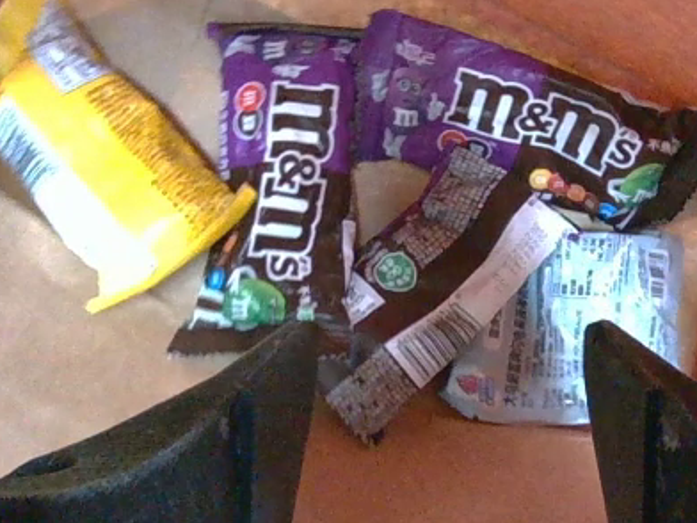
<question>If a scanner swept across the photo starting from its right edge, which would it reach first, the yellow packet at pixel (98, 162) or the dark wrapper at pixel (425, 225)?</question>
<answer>the dark wrapper</answer>
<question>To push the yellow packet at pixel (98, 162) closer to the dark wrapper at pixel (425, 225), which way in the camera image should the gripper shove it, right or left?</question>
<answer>right</answer>
